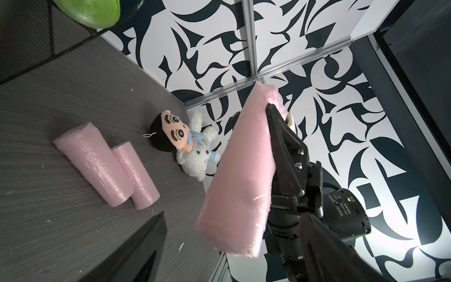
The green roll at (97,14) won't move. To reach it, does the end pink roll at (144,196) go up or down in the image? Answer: Up
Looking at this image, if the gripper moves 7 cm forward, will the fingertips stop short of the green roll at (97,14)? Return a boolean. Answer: True
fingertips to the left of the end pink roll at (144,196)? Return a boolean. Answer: False
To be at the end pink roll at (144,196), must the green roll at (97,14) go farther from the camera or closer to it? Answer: Farther
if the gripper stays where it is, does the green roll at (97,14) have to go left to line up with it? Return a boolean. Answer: False
